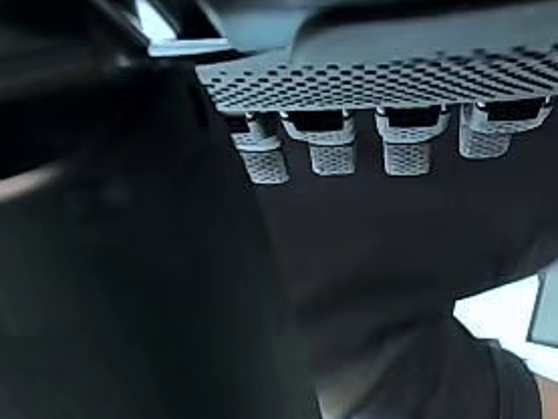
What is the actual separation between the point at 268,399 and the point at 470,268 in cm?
40.3

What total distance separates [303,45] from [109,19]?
0.023 meters

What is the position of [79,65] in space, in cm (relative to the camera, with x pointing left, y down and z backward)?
(1.5, -1.1, -5.1)

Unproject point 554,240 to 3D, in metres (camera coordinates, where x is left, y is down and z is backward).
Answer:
(-0.214, 0.023, -0.453)

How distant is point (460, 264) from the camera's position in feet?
1.435

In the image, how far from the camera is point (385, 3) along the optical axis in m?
0.056

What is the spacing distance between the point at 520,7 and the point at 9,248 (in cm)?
4.9

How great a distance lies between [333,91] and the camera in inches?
3.80

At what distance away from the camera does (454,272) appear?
17.24 inches

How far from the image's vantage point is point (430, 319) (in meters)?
0.437

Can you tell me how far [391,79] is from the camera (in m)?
0.088

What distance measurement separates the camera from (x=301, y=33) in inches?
2.55

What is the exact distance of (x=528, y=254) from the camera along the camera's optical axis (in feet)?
1.481

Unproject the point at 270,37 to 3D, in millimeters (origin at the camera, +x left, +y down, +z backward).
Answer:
(1, -18, -67)

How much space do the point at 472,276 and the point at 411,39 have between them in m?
0.404

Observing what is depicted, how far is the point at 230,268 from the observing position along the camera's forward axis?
0.061m

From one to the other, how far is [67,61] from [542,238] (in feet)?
1.491

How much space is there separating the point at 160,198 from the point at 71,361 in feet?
0.054
